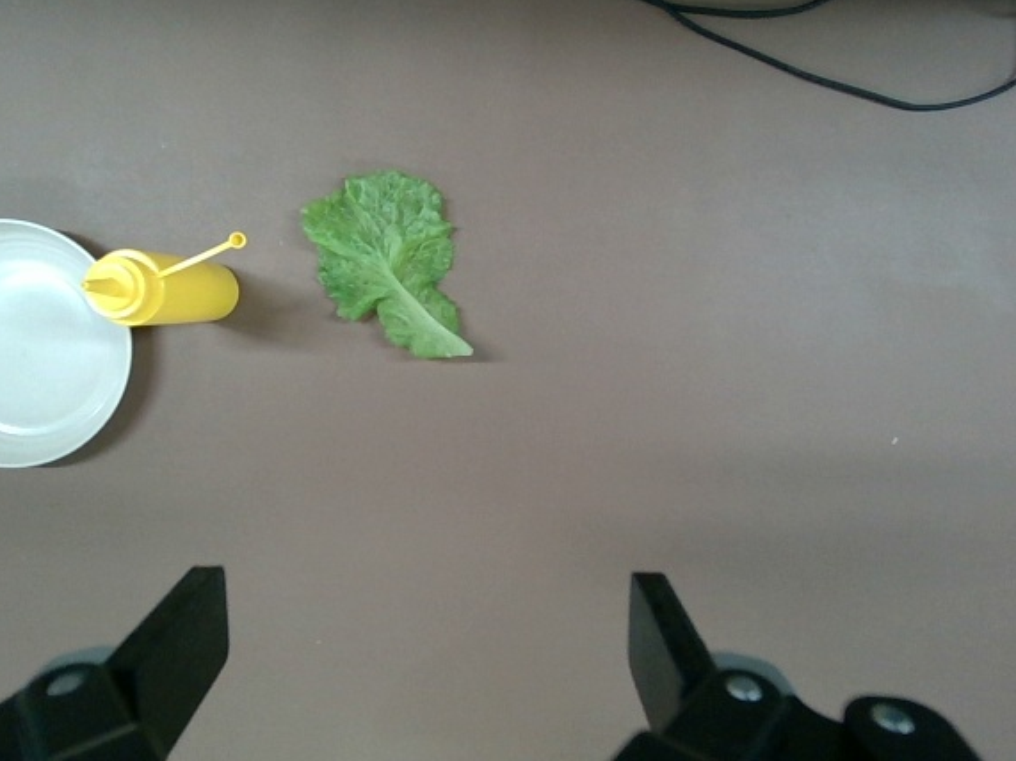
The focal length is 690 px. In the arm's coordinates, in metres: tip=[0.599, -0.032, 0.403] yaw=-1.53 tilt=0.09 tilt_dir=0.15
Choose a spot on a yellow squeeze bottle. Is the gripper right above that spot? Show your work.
Yellow squeeze bottle: pixel (137, 288)
Going straight down, the gripper lands at: (467, 398)
Error right in the image ≈ -0.195 m
Error up in the image ≈ 0.085 m
Image right, in the arm's axes = (cos(yaw), sin(yaw)) = (cos(-1.53), sin(-1.53)) = (0.041, -0.999)
Image up, in the arm's axes = (-sin(yaw), cos(yaw)) = (0.999, 0.041)
Move = error right · image right + error up · image up = -0.195 · (0.041, -0.999) + 0.085 · (0.999, 0.041) = (0.077, 0.198) m
Target = tip + move = (0.599, -0.032) + (0.077, 0.198) = (0.676, 0.166) m
Length of the move = √(0.077² + 0.198²) = 0.212 m
Lined up (within 0.02 m)? 0.212 ≥ 0.02, so no
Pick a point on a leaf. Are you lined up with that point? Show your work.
Leaf: pixel (378, 232)
Going straight down, the gripper lands at: (467, 398)
Error right in the image ≈ -0.069 m
Error up in the image ≈ 0.135 m
Image right, in the arm's axes = (cos(yaw), sin(yaw)) = (cos(-1.53), sin(-1.53)) = (0.041, -0.999)
Image up, in the arm's axes = (-sin(yaw), cos(yaw)) = (0.999, 0.041)
Move = error right · image right + error up · image up = -0.069 · (0.041, -0.999) + 0.135 · (0.999, 0.041) = (0.132, 0.074) m
Target = tip + move = (0.599, -0.032) + (0.132, 0.074) = (0.731, 0.042) m
Length of the move = √(0.132² + 0.074²) = 0.151 m
Lined up (within 0.02 m)? 0.151 ≥ 0.02, so no
